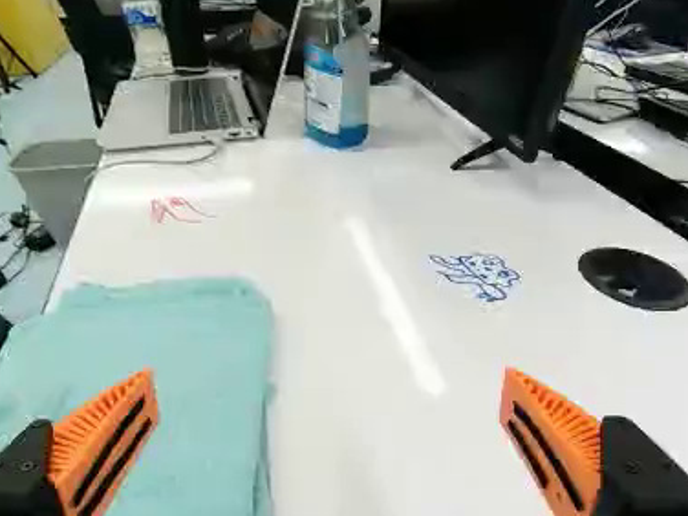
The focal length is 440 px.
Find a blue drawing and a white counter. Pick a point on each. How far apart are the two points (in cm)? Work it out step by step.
Blue drawing: pixel (473, 275), depth ≈ 39.1 cm
White counter: pixel (377, 471), depth ≈ 25.0 cm
Difference across the image ≈ 15.5 cm
Depth difference = 39.1 − 25.0 = 14.1 cm
Straight-line distance = √(difference across the image² + depth difference²) = √(15.5² + 14.1²) = 21.0 cm
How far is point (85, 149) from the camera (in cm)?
162.2
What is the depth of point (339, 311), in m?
0.354
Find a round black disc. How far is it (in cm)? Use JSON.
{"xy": [637, 279], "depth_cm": 38.4}
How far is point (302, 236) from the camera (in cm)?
43.9
